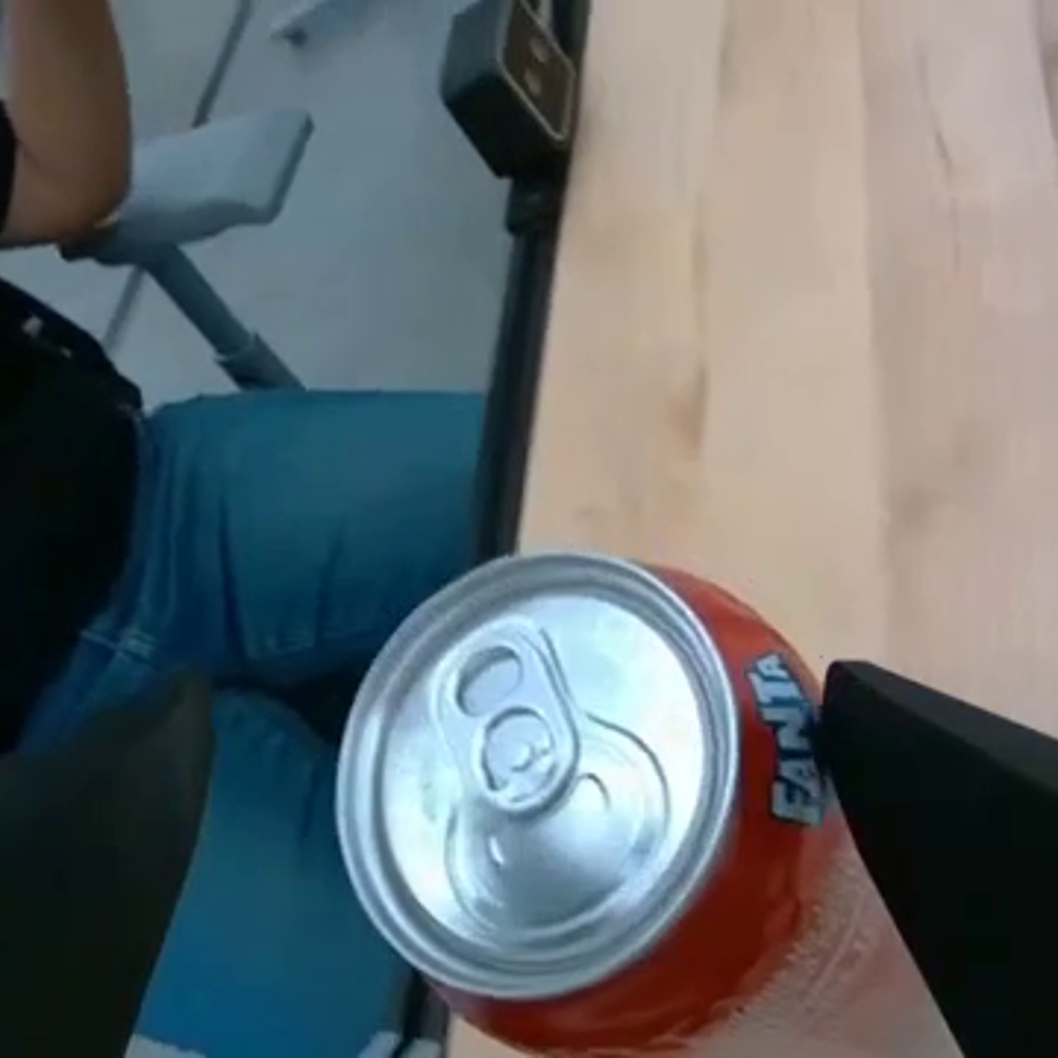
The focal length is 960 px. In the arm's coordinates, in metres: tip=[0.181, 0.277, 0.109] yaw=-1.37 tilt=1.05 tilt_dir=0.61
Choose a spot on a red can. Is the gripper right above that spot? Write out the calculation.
Red can: pixel (606, 877)
Spot straight below the gripper: (553, 708)
Gap right in the picture ≈ 0.005 m
Gap up in the picture ≈ -0.019 m
Picture right, in the arm's axes = (cos(yaw), sin(yaw)) = (cos(-1.37), sin(-1.37)) = (0.199, -0.980)
Picture up, in the arm's axes = (-sin(yaw), cos(yaw)) = (0.980, 0.199)
Move = gap right · picture right + gap up · picture up = 0.005 · (0.199, -0.980) + (-0.019) · (0.980, 0.199) = (-0.018, -0.009) m
Target = tip + move = (0.181, 0.277) + (-0.018, -0.009) = (0.163, 0.268) m
Distance to move = √((-0.018)² + (-0.009)²) = 0.02012 m
Lined up (within 0.02 m)? 0.02012 ≥ 0.02, so no
